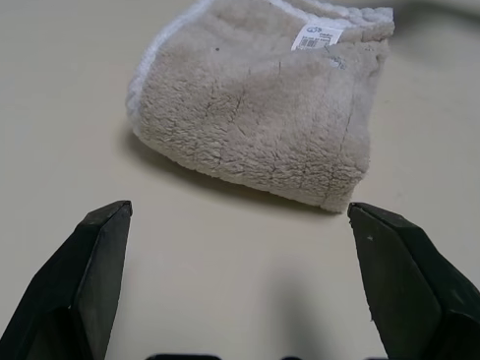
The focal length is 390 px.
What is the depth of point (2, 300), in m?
0.158
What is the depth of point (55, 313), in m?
0.073
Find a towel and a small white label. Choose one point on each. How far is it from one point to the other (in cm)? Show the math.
Towel: at (248, 110), depth ≈ 19.4 cm
Small white label: at (314, 36), depth ≈ 24.8 cm
Gap across the image ≈ 7.5 cm
Depth gap = 24.8 − 19.4 = 5.4 cm
Distance = √(gap across the image² + depth gap²) = √(7.5² + 5.4²) = 9.2 cm
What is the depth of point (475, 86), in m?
0.290
